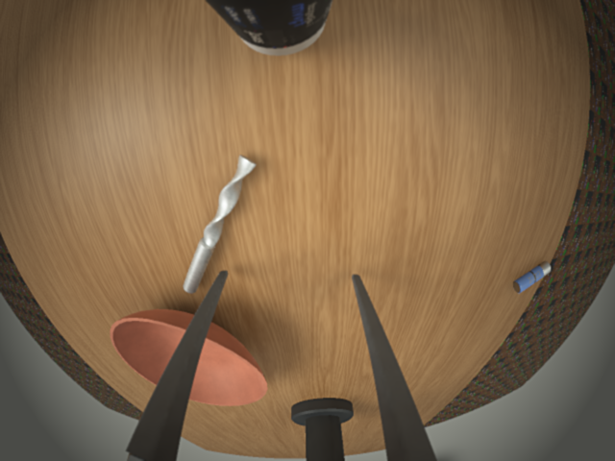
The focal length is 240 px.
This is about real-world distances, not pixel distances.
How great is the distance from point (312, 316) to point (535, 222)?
0.22 meters

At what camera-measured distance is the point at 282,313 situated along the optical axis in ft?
0.58

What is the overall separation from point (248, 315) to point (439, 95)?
0.20m

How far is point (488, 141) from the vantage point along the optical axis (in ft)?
0.38

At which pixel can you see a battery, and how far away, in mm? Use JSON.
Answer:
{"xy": [531, 277], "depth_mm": 164}

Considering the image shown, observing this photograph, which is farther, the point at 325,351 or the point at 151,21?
the point at 325,351

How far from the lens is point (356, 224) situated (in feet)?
0.47

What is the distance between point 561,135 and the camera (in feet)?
0.35

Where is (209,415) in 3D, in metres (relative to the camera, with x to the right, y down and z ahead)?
(-0.178, 0.334, 0.320)

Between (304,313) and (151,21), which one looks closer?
(151,21)

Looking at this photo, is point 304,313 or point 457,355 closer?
point 304,313

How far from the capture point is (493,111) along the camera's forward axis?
0.11 m

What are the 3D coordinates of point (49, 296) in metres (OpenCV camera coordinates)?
(-0.349, 0.089, 0.181)

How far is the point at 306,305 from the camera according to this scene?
175 mm

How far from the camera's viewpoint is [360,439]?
1.414 feet

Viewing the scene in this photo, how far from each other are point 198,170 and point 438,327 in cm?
24.4

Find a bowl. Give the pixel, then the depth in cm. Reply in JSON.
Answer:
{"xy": [214, 364], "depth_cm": 21.0}

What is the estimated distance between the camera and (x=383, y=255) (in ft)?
0.51

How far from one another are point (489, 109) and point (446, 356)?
27.0cm
